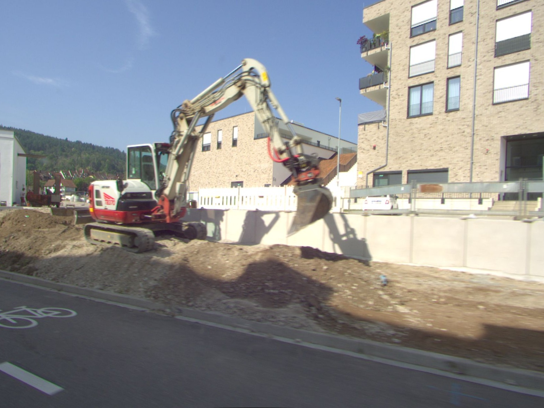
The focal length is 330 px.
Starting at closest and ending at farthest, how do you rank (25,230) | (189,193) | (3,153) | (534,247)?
1. (534,247)
2. (189,193)
3. (25,230)
4. (3,153)

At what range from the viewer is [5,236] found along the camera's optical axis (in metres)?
9.94

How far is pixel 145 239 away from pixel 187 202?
7.30 ft

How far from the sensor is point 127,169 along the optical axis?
896 centimetres

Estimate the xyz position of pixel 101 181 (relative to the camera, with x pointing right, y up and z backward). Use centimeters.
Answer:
(-433, 54, -819)

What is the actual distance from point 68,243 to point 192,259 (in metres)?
4.19

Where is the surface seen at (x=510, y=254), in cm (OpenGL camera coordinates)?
(455, -93, -668)

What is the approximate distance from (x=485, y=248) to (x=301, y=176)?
392 centimetres

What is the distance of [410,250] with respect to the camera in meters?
7.49

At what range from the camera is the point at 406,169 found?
27.3m

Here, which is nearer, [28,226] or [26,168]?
[28,226]

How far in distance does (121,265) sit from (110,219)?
5.39 ft

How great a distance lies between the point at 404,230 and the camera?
7.55 m

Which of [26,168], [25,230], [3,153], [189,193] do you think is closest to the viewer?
[189,193]

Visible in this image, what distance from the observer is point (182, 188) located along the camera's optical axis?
7797mm

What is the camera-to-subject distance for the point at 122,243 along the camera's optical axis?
776cm

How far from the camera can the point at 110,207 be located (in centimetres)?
791

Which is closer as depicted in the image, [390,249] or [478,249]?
[478,249]

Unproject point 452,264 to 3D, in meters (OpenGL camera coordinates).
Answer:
(3.71, -1.21, -7.12)

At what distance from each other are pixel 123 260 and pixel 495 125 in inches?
999

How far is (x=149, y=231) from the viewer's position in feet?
24.6

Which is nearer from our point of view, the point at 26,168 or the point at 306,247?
the point at 306,247

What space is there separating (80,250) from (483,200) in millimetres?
21008
